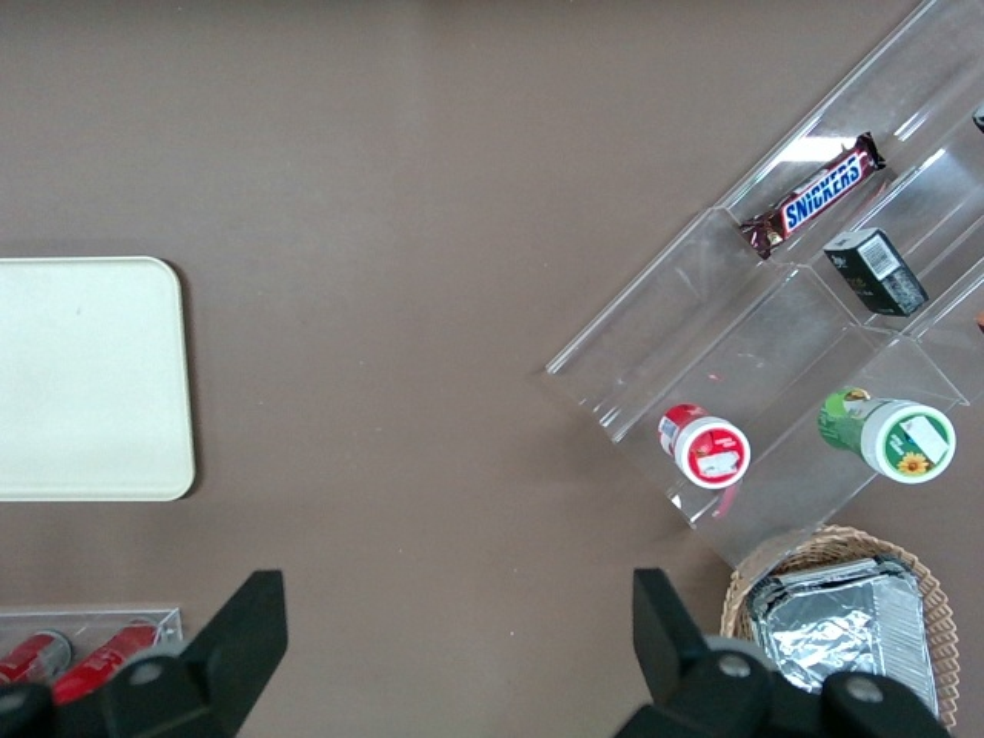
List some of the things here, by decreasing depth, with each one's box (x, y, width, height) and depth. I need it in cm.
1. small black box: [824, 228, 105, 89]; 46.7 cm
2. red white bottle: [658, 404, 92, 85]; 42.0 cm

